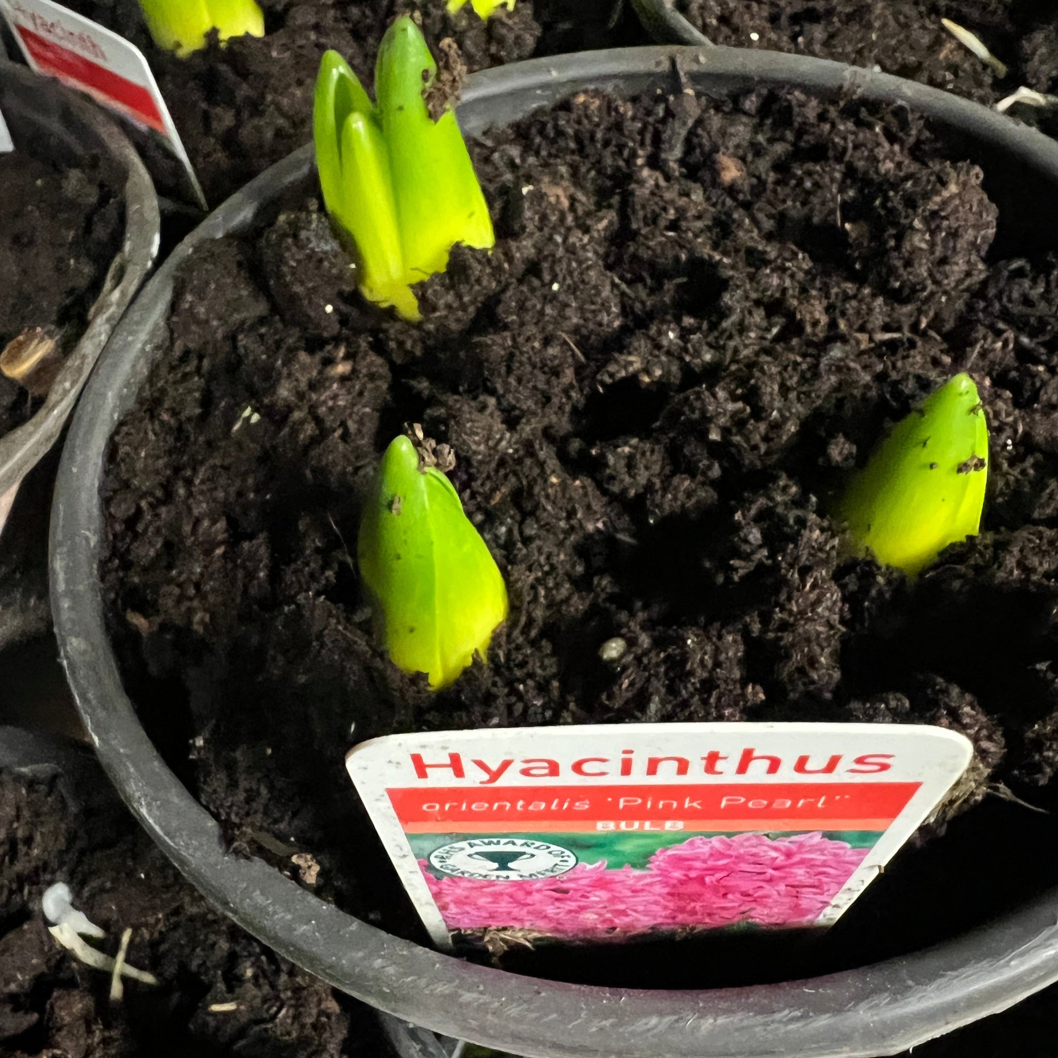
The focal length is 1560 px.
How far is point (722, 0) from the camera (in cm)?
23.0
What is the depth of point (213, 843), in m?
0.163
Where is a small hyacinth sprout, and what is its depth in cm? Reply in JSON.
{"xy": [395, 170], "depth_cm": 18.5}
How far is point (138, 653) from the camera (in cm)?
18.3
